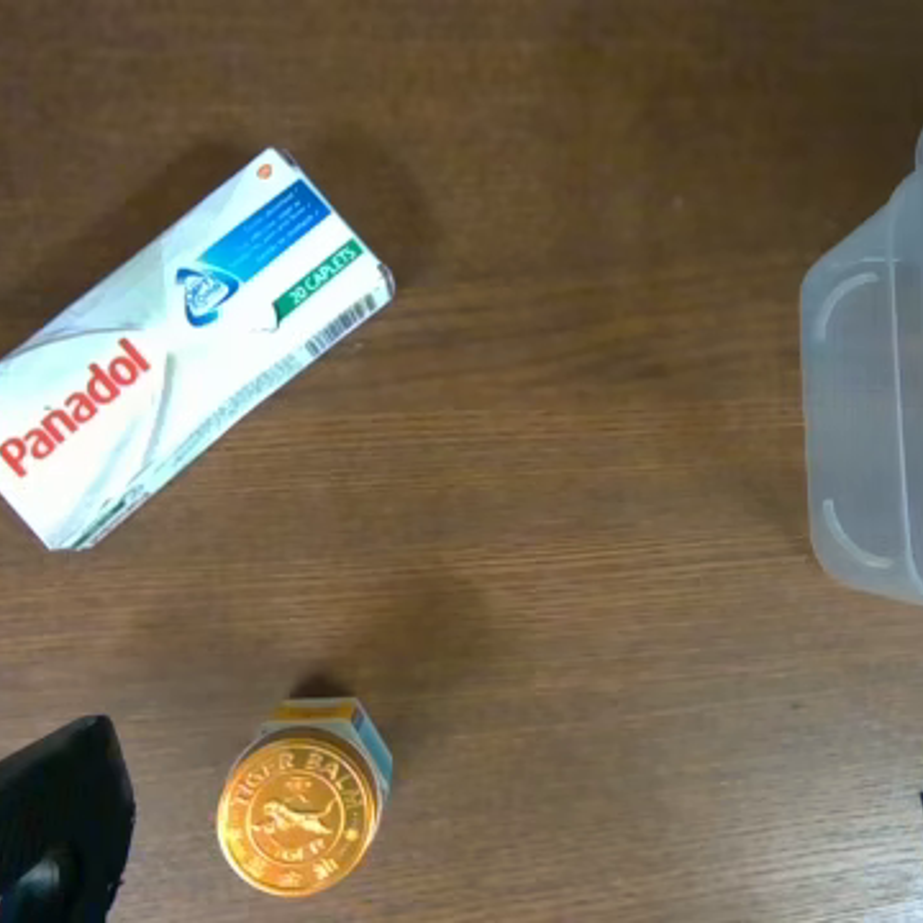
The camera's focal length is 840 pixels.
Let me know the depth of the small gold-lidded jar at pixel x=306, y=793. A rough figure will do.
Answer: 20 cm.
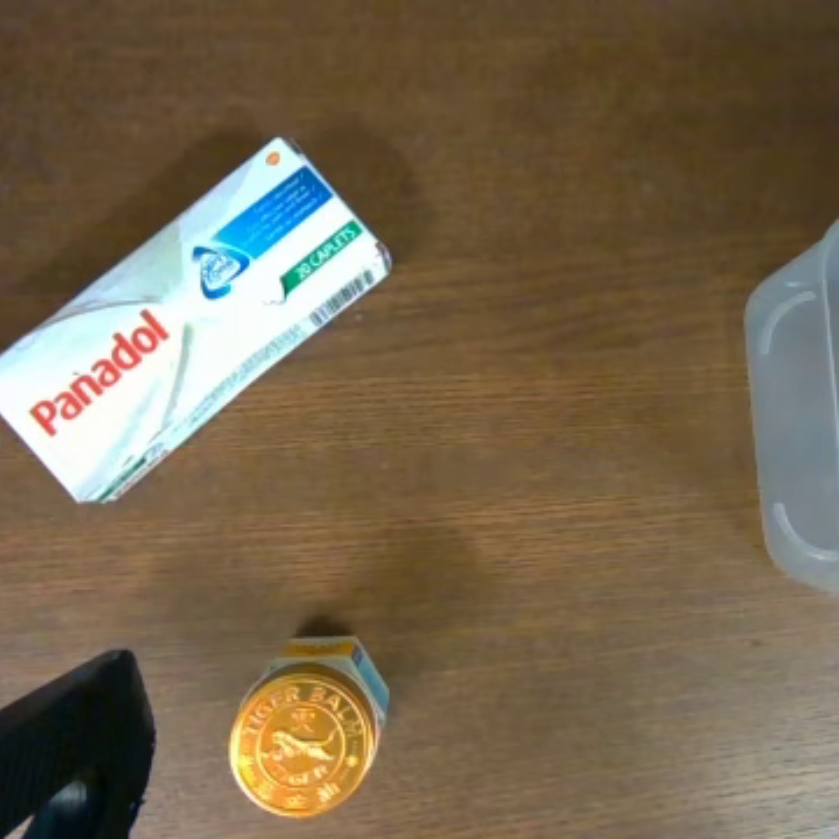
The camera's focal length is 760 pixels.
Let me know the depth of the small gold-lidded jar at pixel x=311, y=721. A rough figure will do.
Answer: 20 cm.
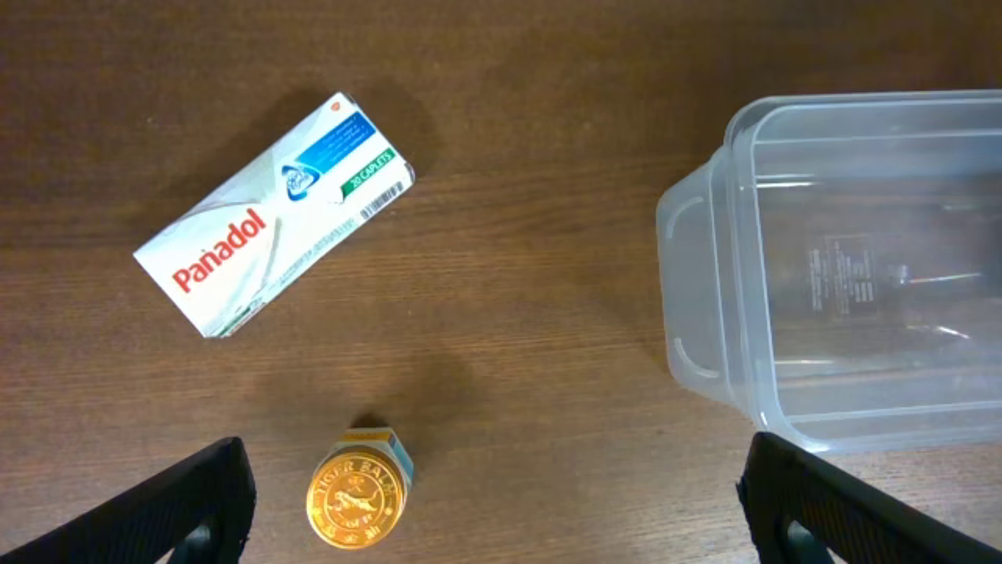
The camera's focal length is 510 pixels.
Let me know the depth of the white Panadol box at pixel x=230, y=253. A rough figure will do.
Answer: 23 cm.
